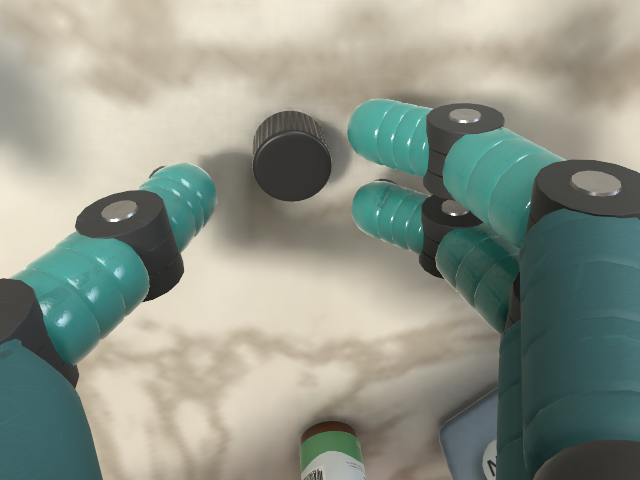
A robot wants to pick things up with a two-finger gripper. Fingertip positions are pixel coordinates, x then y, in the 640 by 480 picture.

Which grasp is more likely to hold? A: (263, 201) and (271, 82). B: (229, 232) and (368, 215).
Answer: A

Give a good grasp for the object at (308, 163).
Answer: [[212, 158], [366, 140]]

